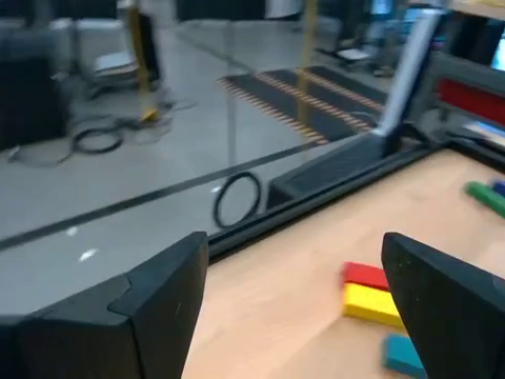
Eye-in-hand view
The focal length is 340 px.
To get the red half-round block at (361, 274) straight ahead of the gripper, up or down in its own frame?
You'd move down.
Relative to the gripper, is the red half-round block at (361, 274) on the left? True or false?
False.
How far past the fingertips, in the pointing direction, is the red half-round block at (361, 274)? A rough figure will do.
7 in ahead.
